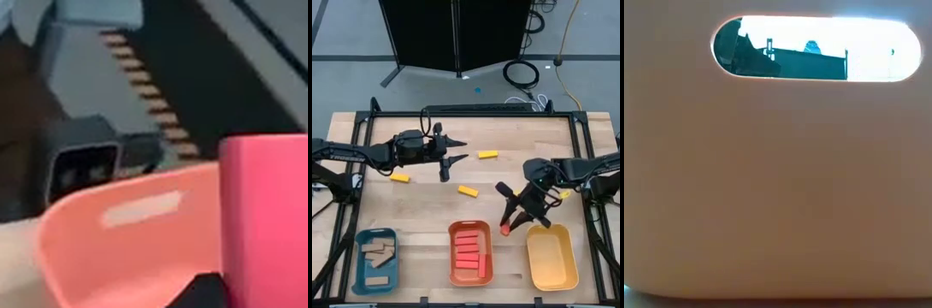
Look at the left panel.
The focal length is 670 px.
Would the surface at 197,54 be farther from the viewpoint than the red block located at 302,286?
yes

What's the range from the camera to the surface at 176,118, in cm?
The depth is 187.1 cm.

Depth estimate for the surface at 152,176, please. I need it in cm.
I'd say 33.5 cm.

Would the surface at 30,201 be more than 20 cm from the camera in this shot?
yes

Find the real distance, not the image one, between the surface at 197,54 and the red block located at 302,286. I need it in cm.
~212.6 cm

